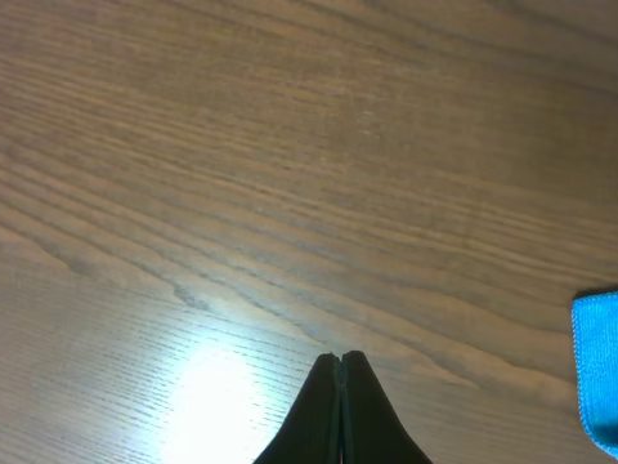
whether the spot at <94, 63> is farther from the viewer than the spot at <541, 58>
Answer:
Yep
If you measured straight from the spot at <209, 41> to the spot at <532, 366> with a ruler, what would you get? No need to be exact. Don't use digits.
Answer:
Two hundred ninety-seven millimetres
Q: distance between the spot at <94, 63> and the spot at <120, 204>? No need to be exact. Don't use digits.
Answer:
One hundred one millimetres
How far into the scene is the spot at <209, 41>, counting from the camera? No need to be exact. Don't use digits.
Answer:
Two hundred eighty-five millimetres
